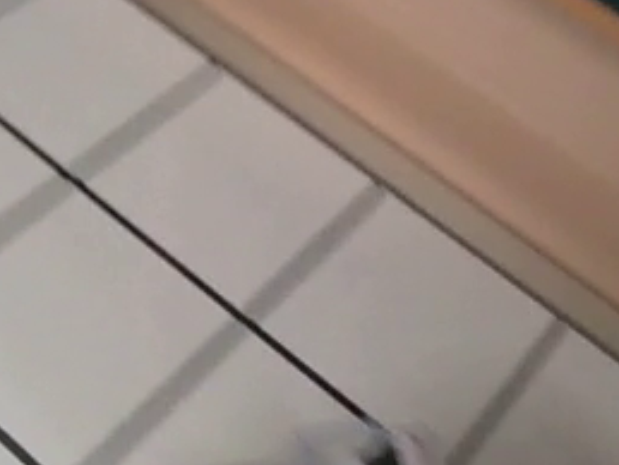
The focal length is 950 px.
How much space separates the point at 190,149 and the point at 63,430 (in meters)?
0.14

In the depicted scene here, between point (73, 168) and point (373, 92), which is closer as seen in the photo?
point (73, 168)

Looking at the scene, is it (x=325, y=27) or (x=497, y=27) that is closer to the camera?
(x=497, y=27)

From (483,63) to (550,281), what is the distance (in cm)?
10.1

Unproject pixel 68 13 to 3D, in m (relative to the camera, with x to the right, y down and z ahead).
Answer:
(-0.118, -0.107, 0.460)

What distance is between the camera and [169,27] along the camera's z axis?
47.0 cm

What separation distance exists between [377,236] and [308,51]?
0.332 ft

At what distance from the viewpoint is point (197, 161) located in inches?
16.72

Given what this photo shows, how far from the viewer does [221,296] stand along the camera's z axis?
389 mm

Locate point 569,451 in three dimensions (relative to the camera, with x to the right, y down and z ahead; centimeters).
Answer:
(10.3, 8.8, 38.0)

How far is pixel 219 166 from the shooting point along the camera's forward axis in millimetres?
426

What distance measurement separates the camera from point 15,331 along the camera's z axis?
36.1cm

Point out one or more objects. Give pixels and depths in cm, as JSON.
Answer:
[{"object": "wall", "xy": [500, 113], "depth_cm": 41.8}]

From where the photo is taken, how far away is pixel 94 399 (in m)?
0.35

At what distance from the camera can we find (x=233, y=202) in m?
0.42

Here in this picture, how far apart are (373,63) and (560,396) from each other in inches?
6.72

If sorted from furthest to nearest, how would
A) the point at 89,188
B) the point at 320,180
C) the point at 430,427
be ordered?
the point at 320,180 → the point at 89,188 → the point at 430,427

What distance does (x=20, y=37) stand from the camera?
1.464 ft
